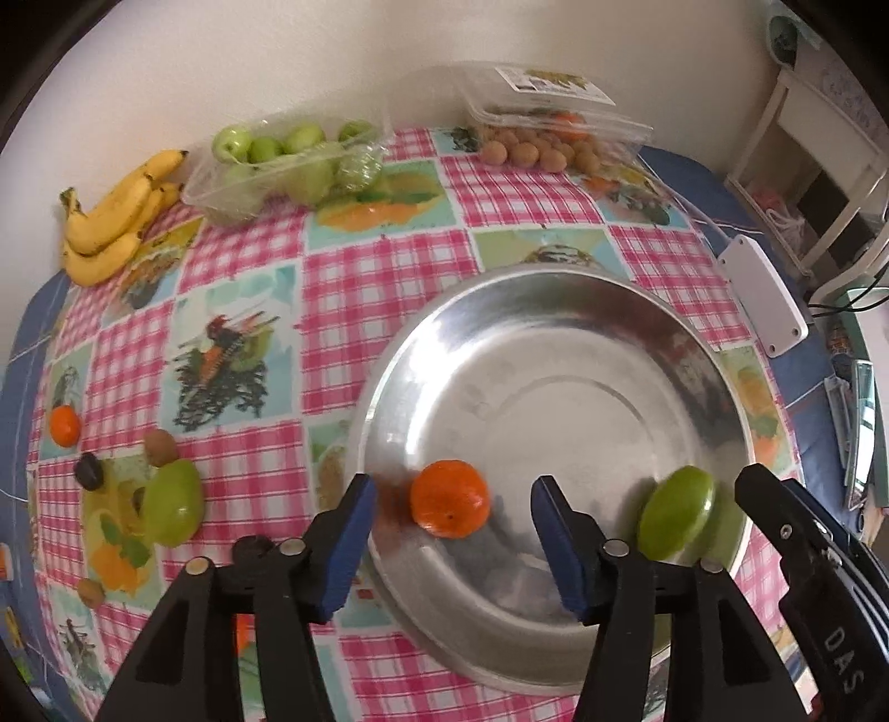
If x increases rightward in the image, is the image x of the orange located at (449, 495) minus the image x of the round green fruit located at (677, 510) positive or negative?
negative
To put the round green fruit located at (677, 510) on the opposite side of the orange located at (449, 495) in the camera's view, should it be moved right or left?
left
